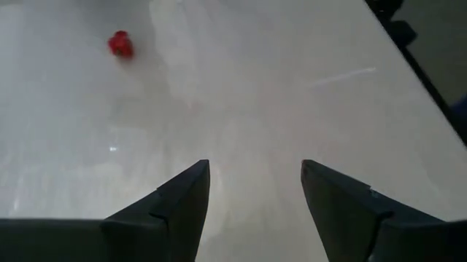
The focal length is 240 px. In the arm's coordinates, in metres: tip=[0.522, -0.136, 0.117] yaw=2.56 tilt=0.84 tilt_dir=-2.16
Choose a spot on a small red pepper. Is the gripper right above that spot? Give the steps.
Small red pepper: pixel (120, 44)
Where the gripper would land: (247, 213)
Offset right in the image ~ -0.139 m
Offset up in the image ~ 0.178 m
Image right, in the arm's axes = (cos(yaw), sin(yaw)) = (cos(2.56), sin(2.56)) = (-0.836, 0.549)
Image up, in the arm's axes = (-sin(yaw), cos(yaw)) = (-0.549, -0.836)
Move = offset right * image right + offset up * image up = -0.139 * (-0.836, 0.549) + 0.178 * (-0.549, -0.836) = (0.018, -0.225) m
Goal = tip + move = (0.522, -0.136) + (0.018, -0.225) = (0.540, -0.361) m
Length of the move = sqrt(0.018**2 + (-0.225)**2) = 0.226 m
Lined up (within 0.02 m)? 0.226 >= 0.02, so no
